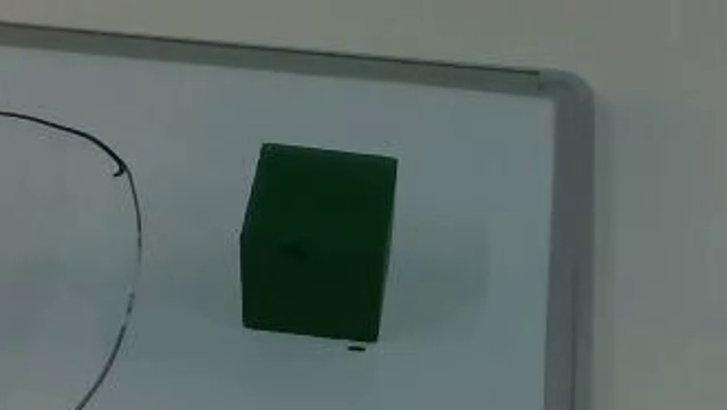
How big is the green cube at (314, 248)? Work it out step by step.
Actual span ~ 6.5 cm
Edges: (305, 332), (326, 151)
Apparent span = sqrt((326 - 305)**2 + (332 - 151)**2) = 182 px
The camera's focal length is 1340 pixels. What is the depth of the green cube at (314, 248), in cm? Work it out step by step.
Distance = focal length * actual span / apparent span = 1340 * 6.5 / 182 = 47.9 cm
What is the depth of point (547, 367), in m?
0.475
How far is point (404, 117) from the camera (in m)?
0.564
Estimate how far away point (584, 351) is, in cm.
48.1
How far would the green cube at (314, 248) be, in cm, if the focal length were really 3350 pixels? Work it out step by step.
Distance = focal length * actual span / apparent span = 3350 * 6.5 / 182 = 119.6 cm
